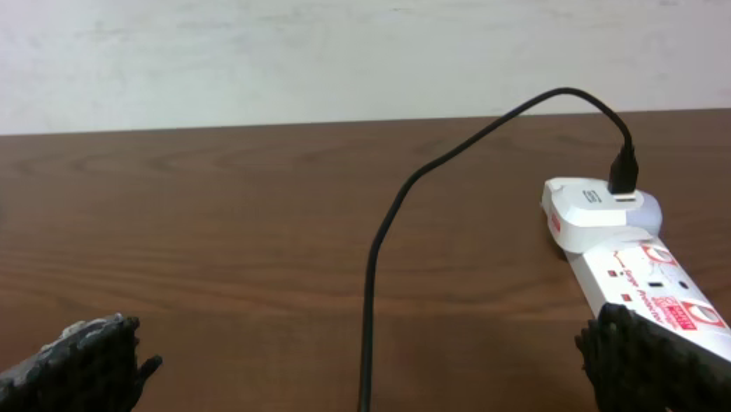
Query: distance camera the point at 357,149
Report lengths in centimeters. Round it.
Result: Looks like 55 cm.
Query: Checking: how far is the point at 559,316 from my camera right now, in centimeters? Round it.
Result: Close to 31 cm.
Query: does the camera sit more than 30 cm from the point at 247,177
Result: yes
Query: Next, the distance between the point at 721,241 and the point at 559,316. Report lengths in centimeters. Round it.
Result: That's roughly 16 cm.
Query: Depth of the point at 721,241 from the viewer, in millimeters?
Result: It's 356 mm away.
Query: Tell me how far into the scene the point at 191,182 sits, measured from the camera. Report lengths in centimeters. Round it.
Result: The camera is 51 cm from the point at 191,182.
